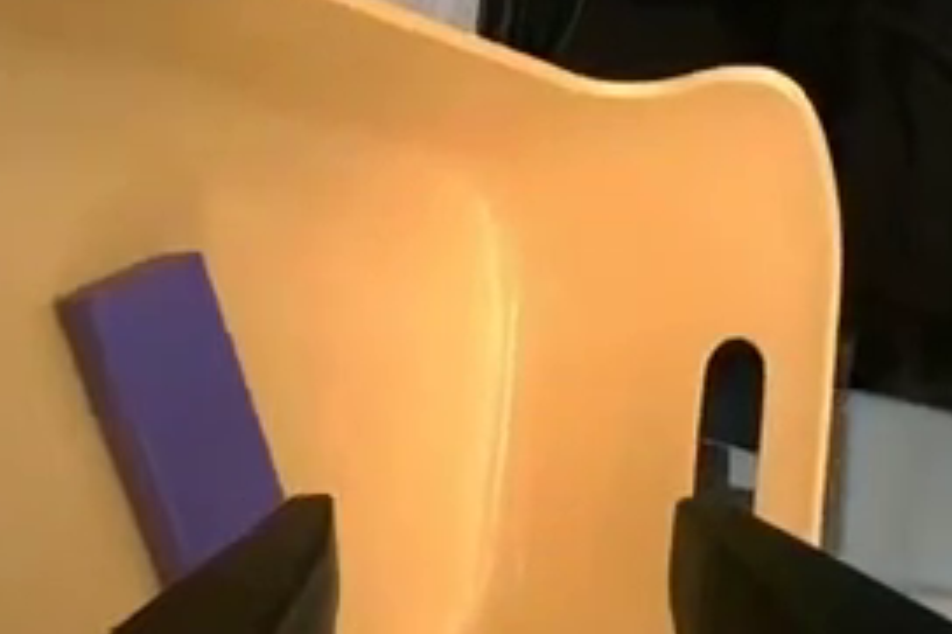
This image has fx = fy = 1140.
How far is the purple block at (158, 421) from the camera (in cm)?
19.8
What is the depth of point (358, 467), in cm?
23.3
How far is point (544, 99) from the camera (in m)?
0.21
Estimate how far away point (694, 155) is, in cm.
21.9
